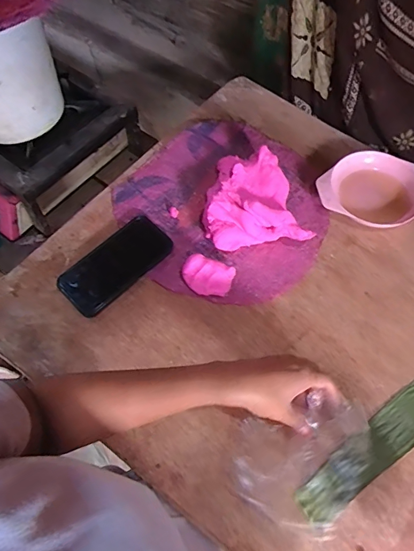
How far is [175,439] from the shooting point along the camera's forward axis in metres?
0.532

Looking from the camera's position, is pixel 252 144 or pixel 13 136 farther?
pixel 13 136

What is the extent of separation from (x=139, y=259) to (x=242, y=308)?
0.554 ft

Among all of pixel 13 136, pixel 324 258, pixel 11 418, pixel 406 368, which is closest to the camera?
pixel 11 418

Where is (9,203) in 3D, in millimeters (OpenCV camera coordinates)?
(-384, -140, 827)

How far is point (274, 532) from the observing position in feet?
1.576

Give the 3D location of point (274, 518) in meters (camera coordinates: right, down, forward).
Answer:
(0.074, 0.266, 0.465)

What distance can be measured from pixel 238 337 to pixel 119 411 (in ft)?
0.706

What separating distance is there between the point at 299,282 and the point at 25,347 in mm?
397

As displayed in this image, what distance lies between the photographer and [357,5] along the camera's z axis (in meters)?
0.615

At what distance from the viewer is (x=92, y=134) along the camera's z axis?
2.758 feet

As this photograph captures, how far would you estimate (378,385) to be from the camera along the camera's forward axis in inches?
22.33

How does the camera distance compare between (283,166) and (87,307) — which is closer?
(87,307)

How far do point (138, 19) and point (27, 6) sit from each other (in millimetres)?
597

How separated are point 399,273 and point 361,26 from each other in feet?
1.226

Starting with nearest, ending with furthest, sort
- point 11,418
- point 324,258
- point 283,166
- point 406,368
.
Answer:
point 11,418, point 406,368, point 324,258, point 283,166

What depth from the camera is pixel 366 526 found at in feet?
1.626

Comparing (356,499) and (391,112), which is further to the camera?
(391,112)

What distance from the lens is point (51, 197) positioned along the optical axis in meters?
0.904

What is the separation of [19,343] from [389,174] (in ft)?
2.026

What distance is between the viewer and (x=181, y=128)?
2.495 ft

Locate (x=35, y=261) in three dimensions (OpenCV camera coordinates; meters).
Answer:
(-0.256, -0.020, 0.634)

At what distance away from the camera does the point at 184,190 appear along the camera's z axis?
2.276 feet
